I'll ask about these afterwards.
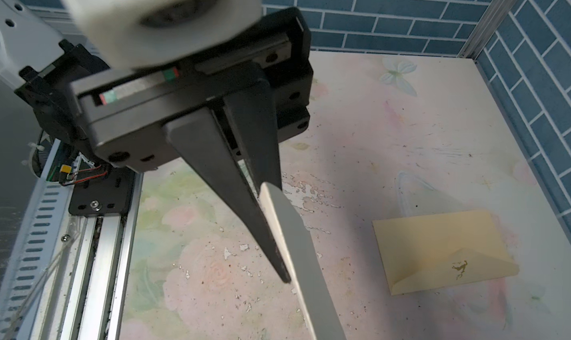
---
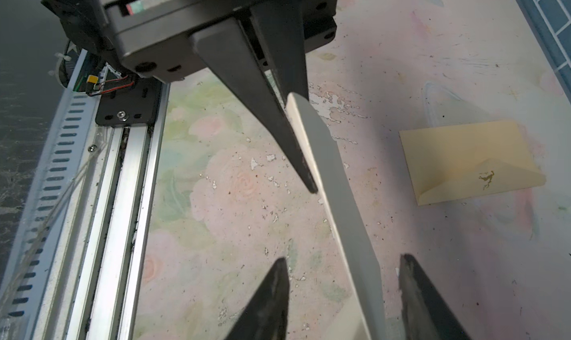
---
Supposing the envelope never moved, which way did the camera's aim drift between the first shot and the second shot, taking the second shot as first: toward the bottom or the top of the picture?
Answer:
the top
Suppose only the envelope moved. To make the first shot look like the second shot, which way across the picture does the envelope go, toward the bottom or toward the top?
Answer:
toward the top
